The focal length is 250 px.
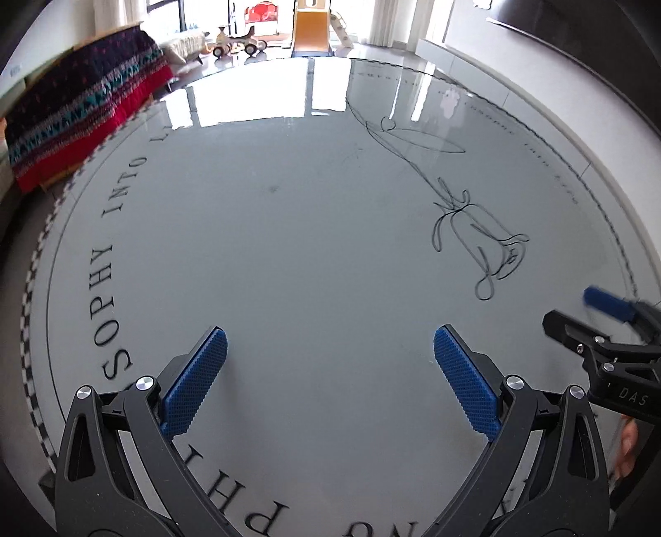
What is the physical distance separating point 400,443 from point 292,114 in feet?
0.966

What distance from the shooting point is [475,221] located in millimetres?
179

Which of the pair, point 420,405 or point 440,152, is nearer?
point 420,405

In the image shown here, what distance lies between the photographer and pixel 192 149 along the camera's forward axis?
19.6 cm

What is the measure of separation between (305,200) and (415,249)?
0.080m

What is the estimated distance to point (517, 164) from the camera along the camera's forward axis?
25.0 centimetres

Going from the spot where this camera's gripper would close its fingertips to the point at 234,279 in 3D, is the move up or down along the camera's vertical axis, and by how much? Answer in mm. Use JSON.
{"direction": "up", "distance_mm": 27}

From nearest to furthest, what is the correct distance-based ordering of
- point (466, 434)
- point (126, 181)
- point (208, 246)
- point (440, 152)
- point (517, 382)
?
1. point (517, 382)
2. point (466, 434)
3. point (208, 246)
4. point (126, 181)
5. point (440, 152)

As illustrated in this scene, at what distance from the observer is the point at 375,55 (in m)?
2.020

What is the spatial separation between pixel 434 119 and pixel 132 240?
0.352m

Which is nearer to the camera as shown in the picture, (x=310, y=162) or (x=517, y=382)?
(x=517, y=382)

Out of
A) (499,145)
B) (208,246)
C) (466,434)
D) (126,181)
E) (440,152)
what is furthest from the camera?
(499,145)

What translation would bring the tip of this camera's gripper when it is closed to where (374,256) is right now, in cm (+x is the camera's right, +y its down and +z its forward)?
(2.5, -4.0, 2.0)

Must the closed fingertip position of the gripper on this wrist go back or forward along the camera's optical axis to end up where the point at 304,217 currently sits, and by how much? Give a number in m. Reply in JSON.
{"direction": "forward", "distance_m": 0.031}

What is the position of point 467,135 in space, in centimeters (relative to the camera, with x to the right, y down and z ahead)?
(17.4, -16.8, 26.4)

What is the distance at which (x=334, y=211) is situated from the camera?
0.167m

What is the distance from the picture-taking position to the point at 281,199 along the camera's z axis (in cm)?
16.8

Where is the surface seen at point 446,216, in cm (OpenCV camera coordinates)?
(8.7, -3.8, 17.7)

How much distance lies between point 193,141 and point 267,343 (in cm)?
21.0

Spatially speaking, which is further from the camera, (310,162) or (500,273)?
(310,162)

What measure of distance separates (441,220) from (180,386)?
18.4cm

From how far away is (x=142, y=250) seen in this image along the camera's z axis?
0.448 feet

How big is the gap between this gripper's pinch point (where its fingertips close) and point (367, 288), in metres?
0.031

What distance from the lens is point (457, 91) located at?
377mm

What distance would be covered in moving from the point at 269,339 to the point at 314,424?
4.7 cm

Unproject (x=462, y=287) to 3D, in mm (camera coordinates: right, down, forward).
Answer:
(82, 14, 145)

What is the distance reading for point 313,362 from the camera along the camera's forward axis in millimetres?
115
